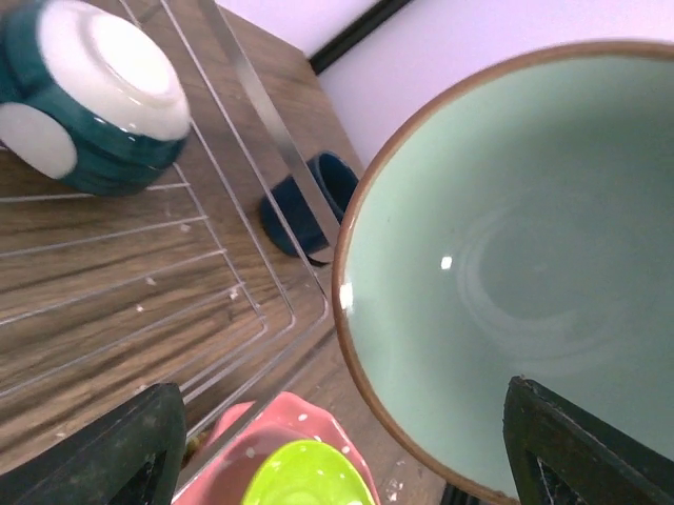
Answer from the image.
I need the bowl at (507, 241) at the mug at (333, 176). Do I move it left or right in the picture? Left
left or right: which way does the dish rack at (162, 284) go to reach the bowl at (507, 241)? Right
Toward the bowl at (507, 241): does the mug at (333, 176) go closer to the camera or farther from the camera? Closer
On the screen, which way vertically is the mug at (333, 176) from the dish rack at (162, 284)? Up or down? Up
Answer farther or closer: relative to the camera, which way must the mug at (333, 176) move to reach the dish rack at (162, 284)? Closer
